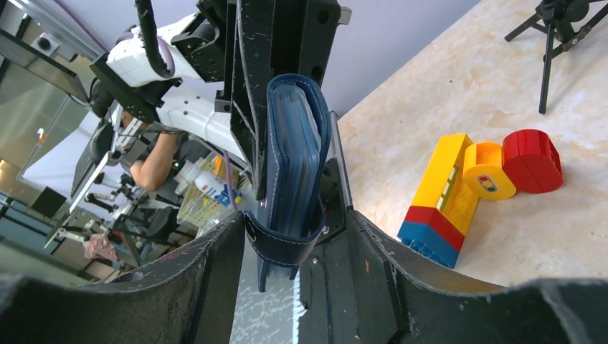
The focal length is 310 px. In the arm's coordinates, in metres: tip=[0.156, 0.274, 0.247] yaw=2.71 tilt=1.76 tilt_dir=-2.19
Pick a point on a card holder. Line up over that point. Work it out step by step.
Card holder: at (284, 228)
Spot straight below the gripper: (295, 216)
Gap right in the picture: about -0.003 m
Gap up in the picture: about -0.009 m
Picture right, in the arm's axes = (cos(yaw), sin(yaw)) = (cos(2.71), sin(2.71)) = (-0.908, 0.418)
Picture up, in the arm's axes = (-sin(yaw), cos(yaw)) = (-0.418, -0.908)
Move = gap right * picture right + gap up * picture up = -0.003 * (-0.908, 0.418) + (-0.009) * (-0.418, -0.908) = (0.006, 0.007) m
Target = tip + move = (0.156, 0.274) + (0.006, 0.007) = (0.162, 0.281) m
Distance to move = sqrt(0.006^2 + 0.007^2) = 0.009 m
Lined up before moving (within 0.02 m)? 0.009 < 0.02, so yes
